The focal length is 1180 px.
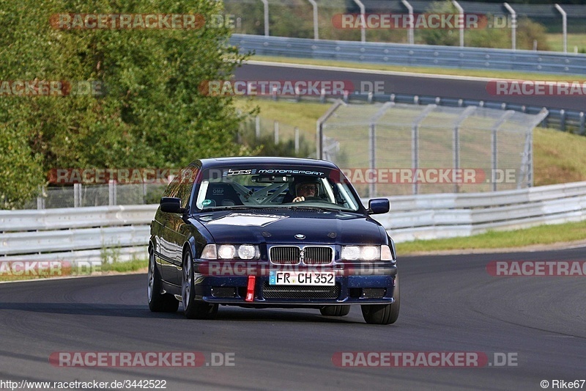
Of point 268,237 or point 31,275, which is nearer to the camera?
point 268,237

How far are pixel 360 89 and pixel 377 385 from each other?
34992mm

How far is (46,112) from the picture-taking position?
2512 cm

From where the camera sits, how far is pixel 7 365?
754 cm

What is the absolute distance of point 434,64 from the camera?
4428 cm

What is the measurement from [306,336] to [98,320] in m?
2.21

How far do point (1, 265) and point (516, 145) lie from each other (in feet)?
58.2

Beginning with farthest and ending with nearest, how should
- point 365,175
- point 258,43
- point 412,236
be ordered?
point 258,43 > point 365,175 > point 412,236

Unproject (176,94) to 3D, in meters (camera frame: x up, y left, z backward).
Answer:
(2.38, 2.75, -27.92)

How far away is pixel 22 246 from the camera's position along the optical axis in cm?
1820

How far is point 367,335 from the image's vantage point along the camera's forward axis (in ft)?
31.3

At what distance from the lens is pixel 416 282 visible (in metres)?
16.2

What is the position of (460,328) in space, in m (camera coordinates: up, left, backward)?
(-1.19, -1.50, -10.61)

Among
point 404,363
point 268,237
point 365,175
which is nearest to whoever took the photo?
point 404,363

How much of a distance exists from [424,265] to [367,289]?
31.3 feet

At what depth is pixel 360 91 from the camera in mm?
41875

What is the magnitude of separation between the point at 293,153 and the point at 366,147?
2437 mm

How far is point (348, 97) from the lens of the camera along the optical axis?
42844 millimetres

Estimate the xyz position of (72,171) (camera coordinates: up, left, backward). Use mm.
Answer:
(546, 4991, -26766)

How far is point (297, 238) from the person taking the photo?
9953 mm

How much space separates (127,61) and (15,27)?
3490mm

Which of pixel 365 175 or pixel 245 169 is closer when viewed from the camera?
pixel 245 169

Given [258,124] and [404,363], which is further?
[258,124]
